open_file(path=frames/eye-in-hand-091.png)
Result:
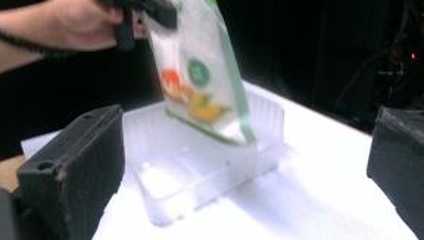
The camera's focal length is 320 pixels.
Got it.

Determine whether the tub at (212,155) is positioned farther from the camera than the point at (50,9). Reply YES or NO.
YES
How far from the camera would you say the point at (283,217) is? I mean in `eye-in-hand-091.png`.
15.7 inches
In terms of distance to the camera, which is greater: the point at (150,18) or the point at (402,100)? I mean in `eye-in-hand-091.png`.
the point at (402,100)
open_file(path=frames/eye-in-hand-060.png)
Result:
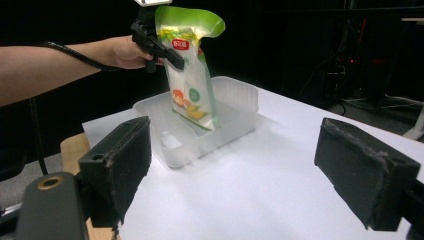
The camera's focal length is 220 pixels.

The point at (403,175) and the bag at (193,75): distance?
12.6 inches
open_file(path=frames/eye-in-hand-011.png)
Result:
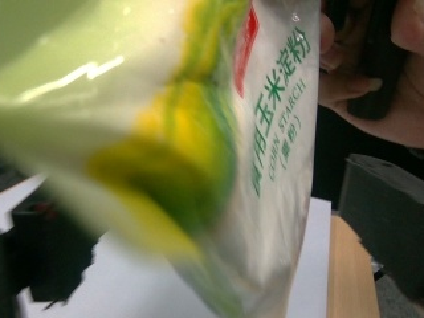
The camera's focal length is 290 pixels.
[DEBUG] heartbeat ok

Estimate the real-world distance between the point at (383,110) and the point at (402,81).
0.7 inches
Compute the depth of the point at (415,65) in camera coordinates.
6.3 inches
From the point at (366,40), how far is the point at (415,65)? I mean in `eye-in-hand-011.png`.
1.1 inches
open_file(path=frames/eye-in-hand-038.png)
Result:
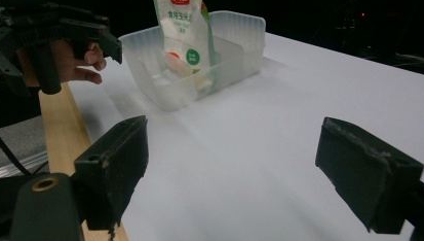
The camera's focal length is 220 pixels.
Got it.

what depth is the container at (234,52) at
15.5 inches
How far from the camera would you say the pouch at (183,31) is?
13.8 inches
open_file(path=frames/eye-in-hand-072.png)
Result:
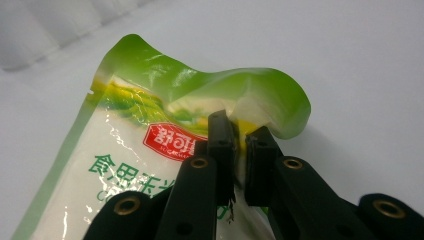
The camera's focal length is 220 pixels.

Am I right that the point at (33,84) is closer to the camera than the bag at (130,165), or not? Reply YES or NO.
NO
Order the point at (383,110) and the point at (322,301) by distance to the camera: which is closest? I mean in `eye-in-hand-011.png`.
the point at (383,110)
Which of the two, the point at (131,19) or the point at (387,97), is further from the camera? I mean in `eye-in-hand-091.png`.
the point at (387,97)
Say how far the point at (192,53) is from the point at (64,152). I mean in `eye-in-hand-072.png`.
5.4 inches
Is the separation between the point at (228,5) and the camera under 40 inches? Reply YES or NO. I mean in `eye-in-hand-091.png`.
NO
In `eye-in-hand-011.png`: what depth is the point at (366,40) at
6.5 inches
